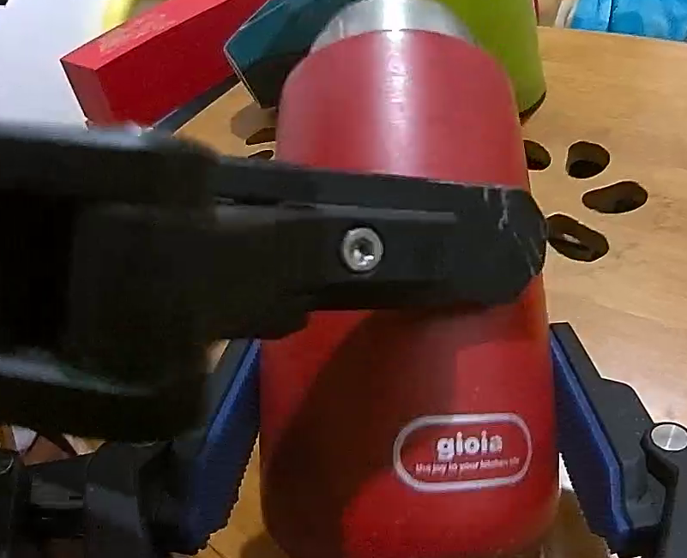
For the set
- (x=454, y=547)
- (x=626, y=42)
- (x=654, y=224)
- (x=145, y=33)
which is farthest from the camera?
(x=145, y=33)

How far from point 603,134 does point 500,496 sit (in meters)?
0.19

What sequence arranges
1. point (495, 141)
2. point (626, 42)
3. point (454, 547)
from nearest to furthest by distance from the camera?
point (454, 547) < point (495, 141) < point (626, 42)

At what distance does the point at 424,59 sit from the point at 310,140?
0.03 meters

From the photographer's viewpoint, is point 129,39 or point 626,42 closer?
point 626,42

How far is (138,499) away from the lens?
67 mm

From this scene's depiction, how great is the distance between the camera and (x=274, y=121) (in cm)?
30.4

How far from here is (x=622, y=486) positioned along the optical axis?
0.216 ft

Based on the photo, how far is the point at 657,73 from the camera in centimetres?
22.7

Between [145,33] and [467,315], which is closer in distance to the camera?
[467,315]

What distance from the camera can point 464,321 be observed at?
0.09m

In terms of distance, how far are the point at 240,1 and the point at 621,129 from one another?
1.642 feet

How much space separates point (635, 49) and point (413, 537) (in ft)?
0.95

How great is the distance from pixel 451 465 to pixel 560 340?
0.04 m

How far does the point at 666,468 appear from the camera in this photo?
6.5 cm

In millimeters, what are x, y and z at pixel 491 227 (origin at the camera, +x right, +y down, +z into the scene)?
(22, -8, 79)

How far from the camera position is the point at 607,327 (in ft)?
0.49

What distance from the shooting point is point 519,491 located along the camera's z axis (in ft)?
0.26

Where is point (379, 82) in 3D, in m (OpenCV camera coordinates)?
(0.007, -0.039, 0.101)

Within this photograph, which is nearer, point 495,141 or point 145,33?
point 495,141

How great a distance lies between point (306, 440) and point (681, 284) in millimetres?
132

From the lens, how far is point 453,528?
0.08 metres

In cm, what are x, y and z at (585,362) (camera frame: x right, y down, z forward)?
(4.5, 1.7, 9.3)
